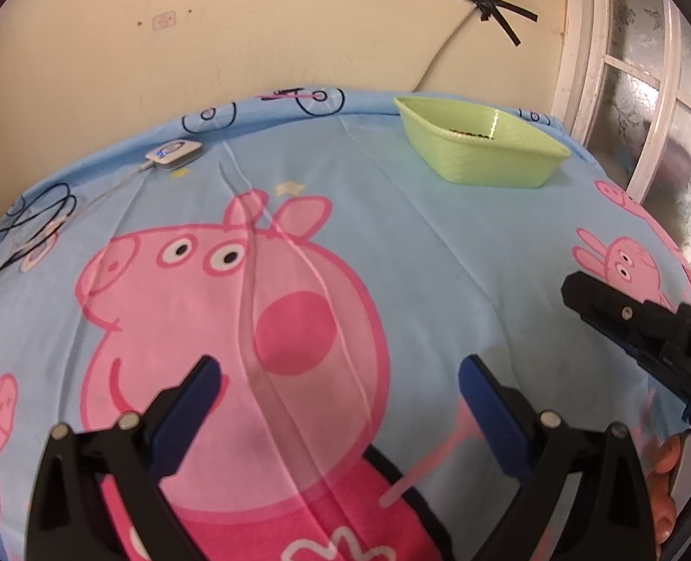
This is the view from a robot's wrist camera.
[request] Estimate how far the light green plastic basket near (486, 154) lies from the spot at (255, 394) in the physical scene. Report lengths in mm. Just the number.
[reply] 250
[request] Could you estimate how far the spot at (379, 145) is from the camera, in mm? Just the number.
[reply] 307
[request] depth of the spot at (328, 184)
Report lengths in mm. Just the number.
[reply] 241
